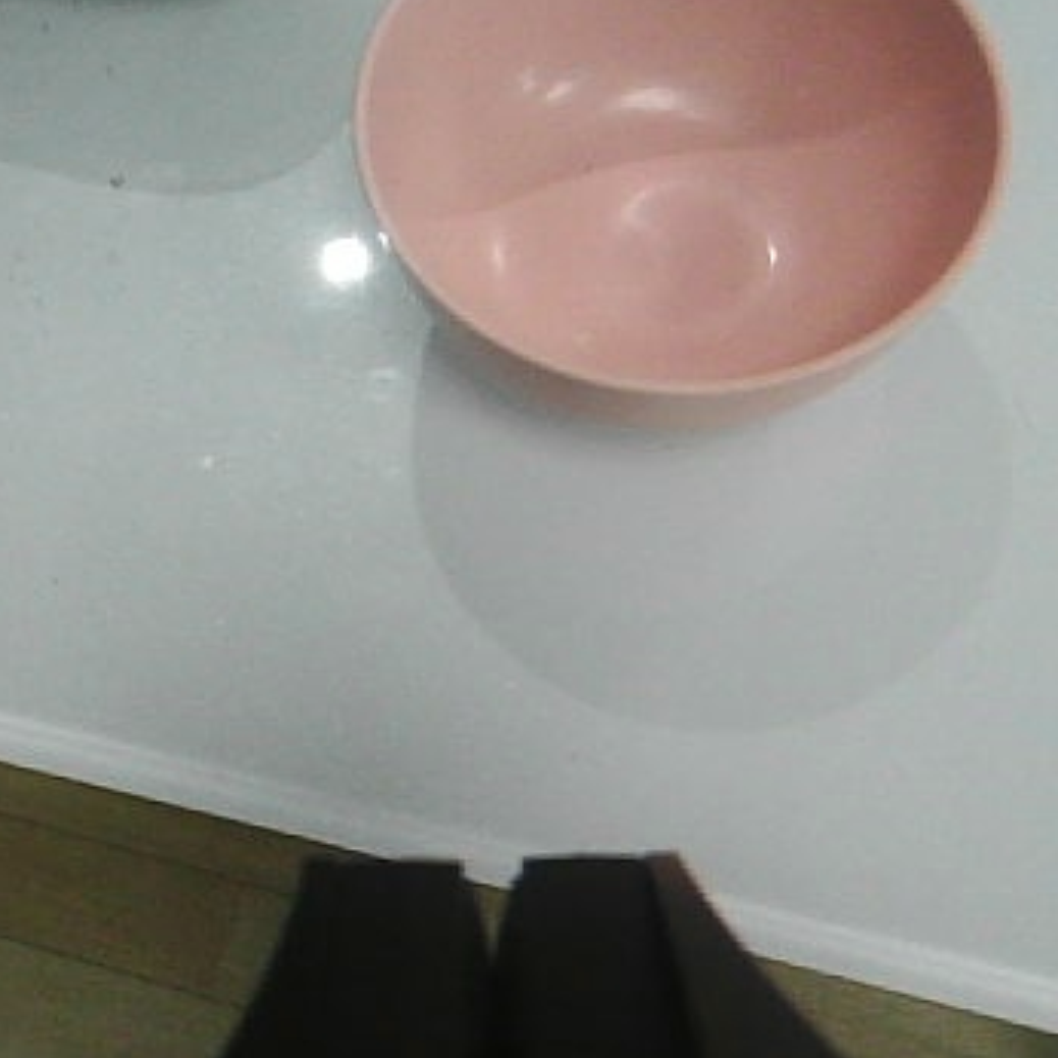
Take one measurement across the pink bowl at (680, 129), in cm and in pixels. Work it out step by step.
Physical span: about 13.5 cm
Edge pixels: (359, 129), (1004, 129)
Span in the image = 1004 - 359 = 645 px
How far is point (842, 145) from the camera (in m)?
0.360
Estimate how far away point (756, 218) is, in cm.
35.9
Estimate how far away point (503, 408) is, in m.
0.356
